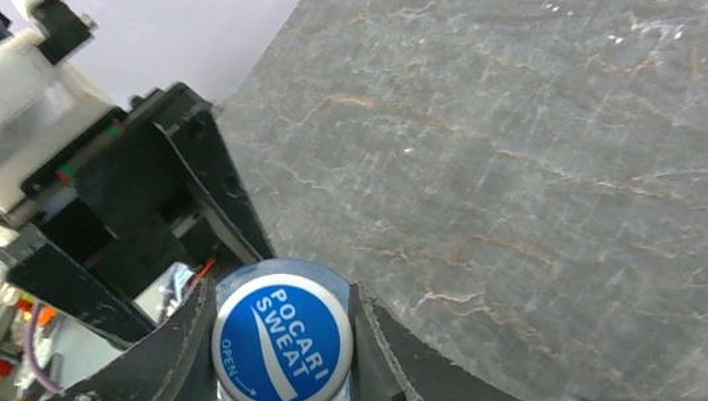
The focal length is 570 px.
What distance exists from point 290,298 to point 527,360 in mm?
204

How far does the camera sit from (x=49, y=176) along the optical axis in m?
0.207

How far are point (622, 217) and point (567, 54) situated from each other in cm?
12.0

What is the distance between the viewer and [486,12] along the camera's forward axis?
435mm

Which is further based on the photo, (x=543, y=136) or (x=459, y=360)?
(x=543, y=136)

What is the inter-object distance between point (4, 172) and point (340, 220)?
28.7 cm

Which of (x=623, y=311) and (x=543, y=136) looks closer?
(x=623, y=311)

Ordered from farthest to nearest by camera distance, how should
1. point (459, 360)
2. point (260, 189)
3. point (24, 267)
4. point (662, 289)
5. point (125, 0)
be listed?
point (125, 0), point (260, 189), point (459, 360), point (662, 289), point (24, 267)

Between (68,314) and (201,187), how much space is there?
7.4 cm

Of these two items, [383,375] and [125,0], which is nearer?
[383,375]

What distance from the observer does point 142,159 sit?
227mm

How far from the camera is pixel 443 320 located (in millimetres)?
336

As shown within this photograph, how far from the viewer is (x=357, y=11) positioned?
589mm

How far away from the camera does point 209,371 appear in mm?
109

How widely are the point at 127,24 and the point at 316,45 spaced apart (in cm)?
28.4

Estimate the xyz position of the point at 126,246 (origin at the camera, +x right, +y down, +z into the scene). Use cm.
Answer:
(-10.2, 2.1, 24.6)

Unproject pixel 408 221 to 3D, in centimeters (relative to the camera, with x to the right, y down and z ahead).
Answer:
(3.6, 1.5, 39.6)

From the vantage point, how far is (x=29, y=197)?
0.677 feet

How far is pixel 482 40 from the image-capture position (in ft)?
1.392

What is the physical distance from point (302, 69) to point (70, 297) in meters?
0.455

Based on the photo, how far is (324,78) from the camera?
0.576m

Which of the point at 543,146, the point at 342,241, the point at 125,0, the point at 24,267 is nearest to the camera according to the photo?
the point at 24,267

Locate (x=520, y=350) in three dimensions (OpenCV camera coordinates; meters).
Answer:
(0.083, 0.076, 0.294)
